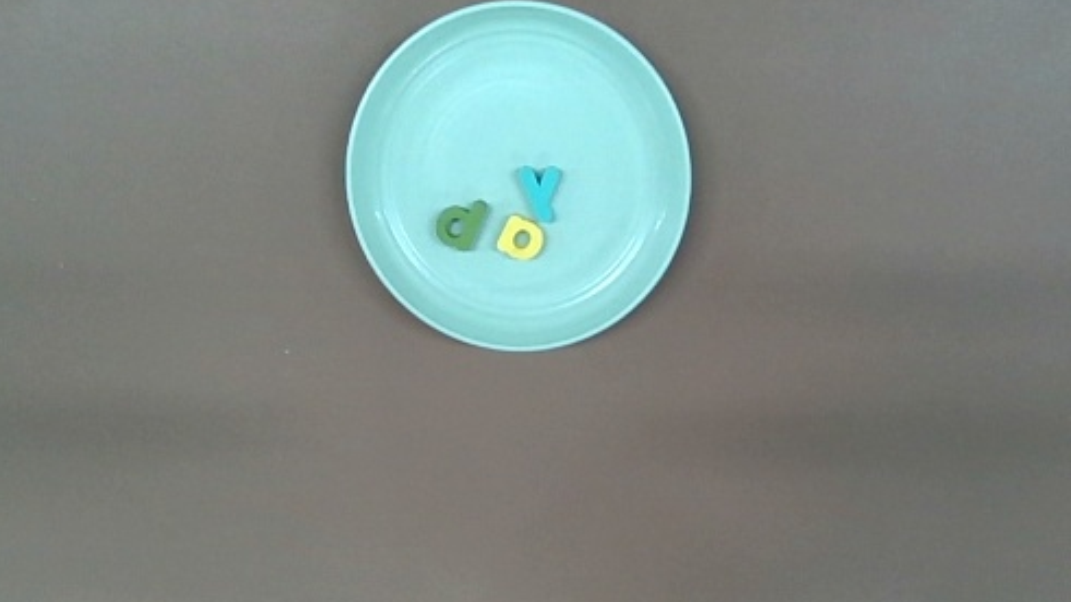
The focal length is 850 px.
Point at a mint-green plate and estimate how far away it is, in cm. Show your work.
Position in the image: (502, 88)
Edges: (519, 3), (519, 350)
Apparent size = 350 - 3 = 347 px
Actual size ~ 19.7 cm
Distance = focal length * actual size / apparent size = 850 * 19.7 / 347 = 48.3 cm
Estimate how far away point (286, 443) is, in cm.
56.6
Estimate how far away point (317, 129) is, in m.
0.50
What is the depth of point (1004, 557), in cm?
59.2
